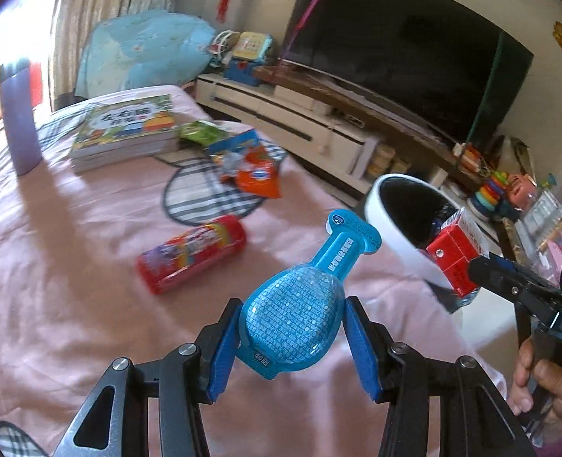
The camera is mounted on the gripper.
**For the large dark television at pixel 400,52 and the surface at 302,270, whose distance to the camera is larger?
A. the large dark television at pixel 400,52
B. the surface at 302,270**
A

**Can you tell me whether the long white TV cabinet at pixel 291,118 or the surface at 212,369 is closer to the camera?
A. the long white TV cabinet at pixel 291,118
B. the surface at 212,369**
B

**I'm trying to figure out if the surface at 179,147 or the surface at 466,92 is closer to the camera. Which?
A. the surface at 466,92
B. the surface at 179,147**
B

**How far does the camera sit from the surface at 85,270?
A. 2.5 centimeters
B. 16.2 centimeters
C. 8.7 centimeters
D. 4.6 centimeters**
B

**Which is nearest the camera out of the surface at 379,387 and the surface at 294,304?
A. the surface at 379,387
B. the surface at 294,304**
A

**Distance from the large dark television at pixel 400,52 to the surface at 466,92?
A. 34.4 centimeters
B. 50.4 centimeters**
A

**Please compute the straight-line distance between the surface at 302,270 and the long white TV cabinet at pixel 291,118.
A. 103.6 centimeters
B. 151.9 centimeters**
A

